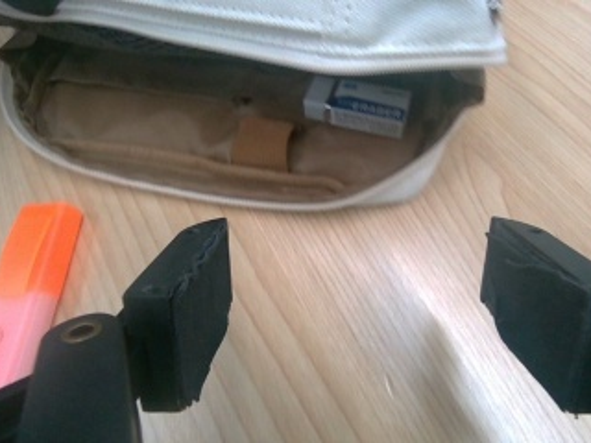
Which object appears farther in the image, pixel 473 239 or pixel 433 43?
pixel 473 239

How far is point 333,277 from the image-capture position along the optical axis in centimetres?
15.3

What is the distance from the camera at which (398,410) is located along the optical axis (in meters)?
0.130

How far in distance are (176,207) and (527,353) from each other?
0.145 metres

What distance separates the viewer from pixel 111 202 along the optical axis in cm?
18.7

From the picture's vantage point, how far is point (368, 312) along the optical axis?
0.145 metres

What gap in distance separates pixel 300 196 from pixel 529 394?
0.106m

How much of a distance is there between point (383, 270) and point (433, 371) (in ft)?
0.129

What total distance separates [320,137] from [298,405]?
105mm

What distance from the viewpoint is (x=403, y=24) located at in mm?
112

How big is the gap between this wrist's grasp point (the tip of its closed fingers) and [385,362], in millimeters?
51

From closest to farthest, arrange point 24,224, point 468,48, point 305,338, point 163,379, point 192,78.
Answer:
1. point 163,379
2. point 468,48
3. point 305,338
4. point 24,224
5. point 192,78

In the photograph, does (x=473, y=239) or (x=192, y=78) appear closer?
(x=473, y=239)

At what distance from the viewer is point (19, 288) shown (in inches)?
6.33

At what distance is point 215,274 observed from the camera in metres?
0.087

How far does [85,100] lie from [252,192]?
0.107 m

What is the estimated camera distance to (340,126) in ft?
0.554

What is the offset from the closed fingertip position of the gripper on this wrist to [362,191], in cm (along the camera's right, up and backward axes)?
(0.9, 1.8, -4.1)

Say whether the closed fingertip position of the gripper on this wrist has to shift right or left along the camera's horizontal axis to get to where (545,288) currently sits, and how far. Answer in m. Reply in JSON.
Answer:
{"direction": "right", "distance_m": 0.032}

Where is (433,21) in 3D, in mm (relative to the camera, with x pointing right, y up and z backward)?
(39, 56, -109)

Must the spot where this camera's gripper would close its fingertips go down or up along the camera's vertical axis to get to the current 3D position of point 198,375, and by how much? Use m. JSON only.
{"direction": "down", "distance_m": 0.023}

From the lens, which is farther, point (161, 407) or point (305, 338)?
point (305, 338)

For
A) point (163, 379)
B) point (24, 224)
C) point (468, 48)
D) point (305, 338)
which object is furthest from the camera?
point (24, 224)

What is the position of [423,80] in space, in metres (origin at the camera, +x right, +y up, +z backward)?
(0.055, 0.060, -0.167)

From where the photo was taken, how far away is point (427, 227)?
0.155 metres

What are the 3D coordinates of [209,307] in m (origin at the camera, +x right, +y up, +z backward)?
(-0.017, -0.018, -0.084)

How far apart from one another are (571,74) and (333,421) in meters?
0.181
